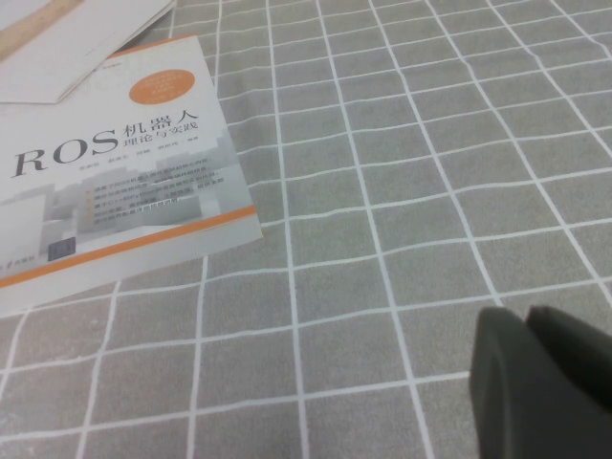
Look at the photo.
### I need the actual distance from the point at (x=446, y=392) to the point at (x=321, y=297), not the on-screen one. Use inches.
2.9 inches

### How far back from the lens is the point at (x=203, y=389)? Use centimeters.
25.3 centimeters

